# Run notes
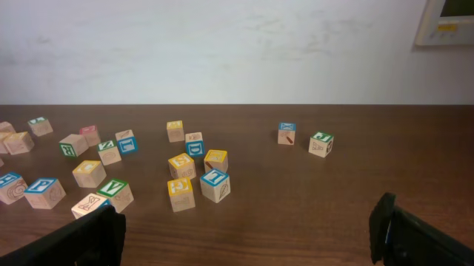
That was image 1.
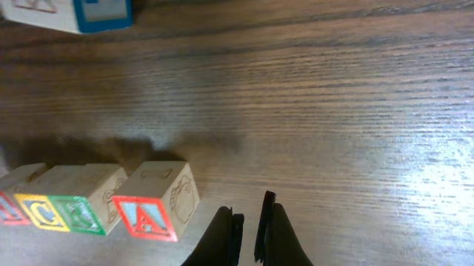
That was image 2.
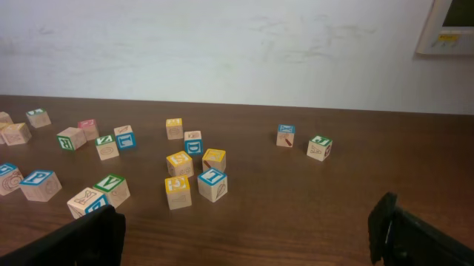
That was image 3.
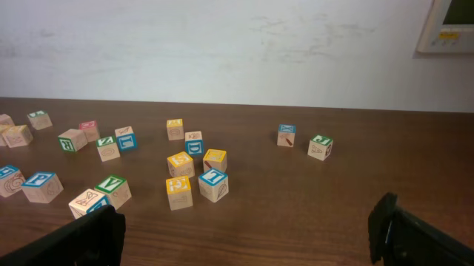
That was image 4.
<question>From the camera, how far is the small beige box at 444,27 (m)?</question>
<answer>0.477 m</answer>
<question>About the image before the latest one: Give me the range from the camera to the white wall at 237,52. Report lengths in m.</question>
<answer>0.567 m</answer>
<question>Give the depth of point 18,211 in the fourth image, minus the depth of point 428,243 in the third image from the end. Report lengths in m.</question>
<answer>0.201 m</answer>
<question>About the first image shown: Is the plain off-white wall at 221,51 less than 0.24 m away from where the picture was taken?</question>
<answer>no</answer>
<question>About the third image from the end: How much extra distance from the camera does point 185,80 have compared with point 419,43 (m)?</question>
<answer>0.030 m</answer>
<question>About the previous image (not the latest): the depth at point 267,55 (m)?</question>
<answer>0.563 m</answer>
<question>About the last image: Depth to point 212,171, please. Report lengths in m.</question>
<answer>0.341 m</answer>
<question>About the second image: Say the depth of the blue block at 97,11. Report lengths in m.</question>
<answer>0.085 m</answer>
